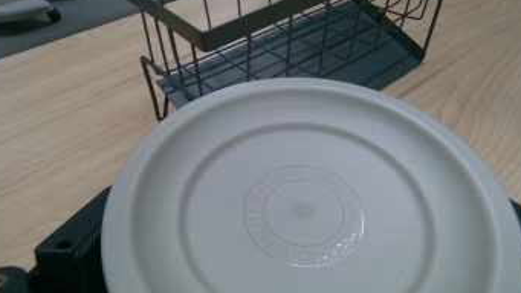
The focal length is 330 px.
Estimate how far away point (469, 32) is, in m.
0.345
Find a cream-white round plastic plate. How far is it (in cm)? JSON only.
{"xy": [312, 235], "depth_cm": 7.3}
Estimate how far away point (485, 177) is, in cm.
7.2
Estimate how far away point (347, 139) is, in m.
0.085
